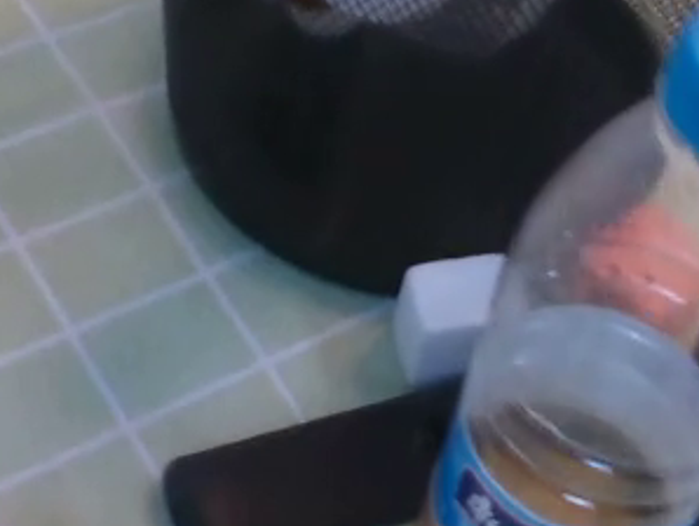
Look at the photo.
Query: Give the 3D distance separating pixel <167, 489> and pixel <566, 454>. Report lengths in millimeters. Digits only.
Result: 155
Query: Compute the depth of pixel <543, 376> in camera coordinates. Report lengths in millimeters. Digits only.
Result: 285
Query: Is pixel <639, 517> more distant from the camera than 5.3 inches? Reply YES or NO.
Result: YES.
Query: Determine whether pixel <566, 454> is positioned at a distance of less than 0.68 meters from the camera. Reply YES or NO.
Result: YES.
